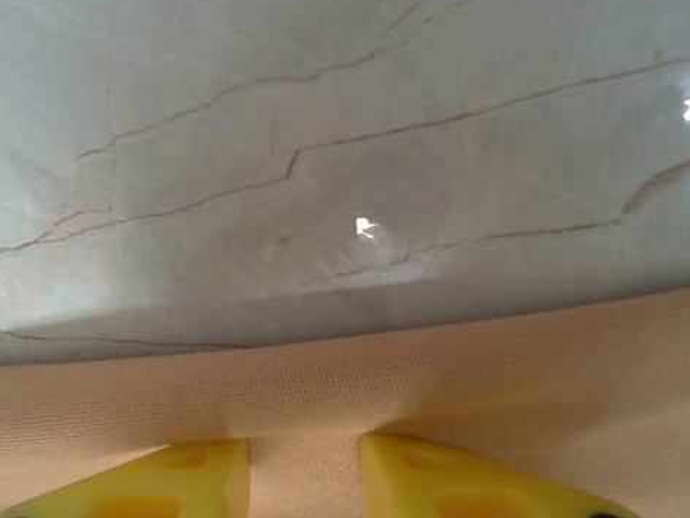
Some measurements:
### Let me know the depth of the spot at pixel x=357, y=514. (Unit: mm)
99

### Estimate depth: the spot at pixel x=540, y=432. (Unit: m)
0.080

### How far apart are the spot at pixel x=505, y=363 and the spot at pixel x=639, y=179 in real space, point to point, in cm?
2.6

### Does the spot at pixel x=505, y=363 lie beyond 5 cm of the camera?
yep

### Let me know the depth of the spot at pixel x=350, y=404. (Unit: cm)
7.8

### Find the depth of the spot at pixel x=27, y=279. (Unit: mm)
78

